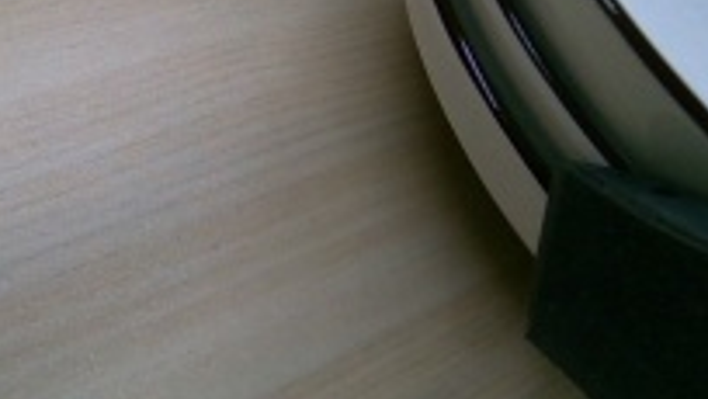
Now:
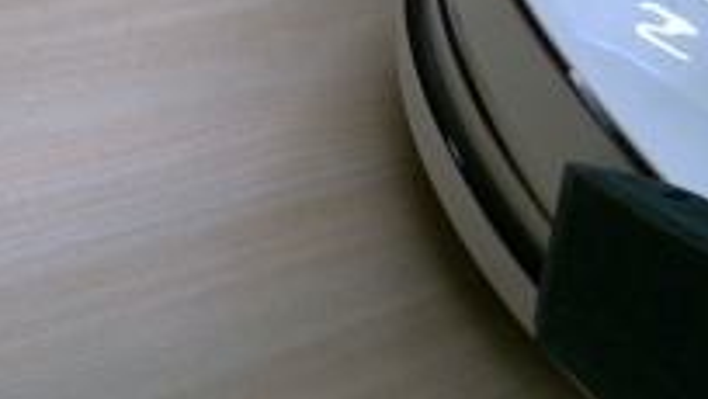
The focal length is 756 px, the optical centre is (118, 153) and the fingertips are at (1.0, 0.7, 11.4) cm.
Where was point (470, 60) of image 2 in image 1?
out of view
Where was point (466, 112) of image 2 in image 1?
[504, 45]
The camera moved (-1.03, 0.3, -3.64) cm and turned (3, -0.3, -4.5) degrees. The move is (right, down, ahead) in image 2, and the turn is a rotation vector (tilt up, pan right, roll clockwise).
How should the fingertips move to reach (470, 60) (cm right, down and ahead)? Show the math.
In image 1: out of view, so can't triangulate
Depth by eye ≈ 13.4 cm
Right of the camera = (x - centre x) * depth / focal length = (470 - 118) * 13.4 / 756 = 6.2 cm
Down from the camera = (y - centre y) * depth / focal length = (60 - 153) * 13.4 / 756 = -1.6 cm
Offset = (right, down, depth) - fingertips = (6.2, -1.6, 13.4) - (1.0, 0.7, 11.4) = (5.2, -2.3, 2.0) cm
Between the fingers? no
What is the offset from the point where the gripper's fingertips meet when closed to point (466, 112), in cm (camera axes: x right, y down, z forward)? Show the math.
In image 1: (504, 45)
Lens distortion: small
Without the rotation = (504, 45) rotated by (-3, 0.3, 4.5) degrees = (513, 115)
Shift in x = 513 - 466 = 47 px
Pixels from centre = 513 - 118 = 395 px
Depth = (focal length * move right - pixels from centre * move ahead) / shift = (756 * (-1.03) - 395 * (-3.64)) / 47 = (-778.68 - (-1437.8)) / 47 = 659.12 / 47 = 14.0 cm
Right of the camera = (x - centre x) * depth / focal length = (466 - 118) * 14.0 / 756 = 6.4 cm
Down from the camera = (y - centre y) * depth / focal length = (112 - 153) * 14.0 / 756 = -0.8 cm
Offset = (right, down, depth) - fingertips = (6.4, -0.8, 14.0) - (1.0, 0.7, 11.4) = (5.4, -1.5, 2.6) cm
Between the fingers? no
